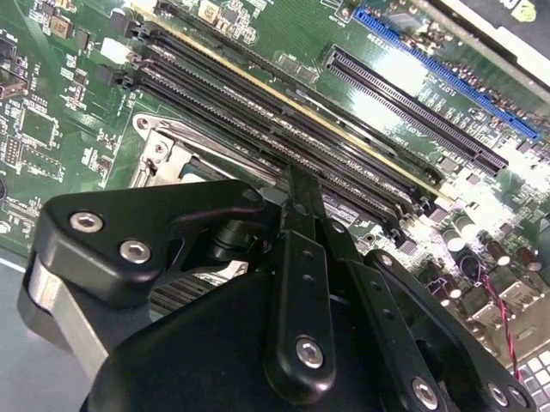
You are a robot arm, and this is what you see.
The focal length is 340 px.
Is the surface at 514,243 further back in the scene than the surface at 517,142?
Yes.
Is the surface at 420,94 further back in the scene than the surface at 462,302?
No.
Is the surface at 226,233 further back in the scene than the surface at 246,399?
Yes.
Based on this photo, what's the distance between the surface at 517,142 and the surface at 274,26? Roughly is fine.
12 cm.
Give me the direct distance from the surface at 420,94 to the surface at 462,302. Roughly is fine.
12 cm.
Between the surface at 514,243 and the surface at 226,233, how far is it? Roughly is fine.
15 cm.
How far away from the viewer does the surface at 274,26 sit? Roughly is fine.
14 cm.
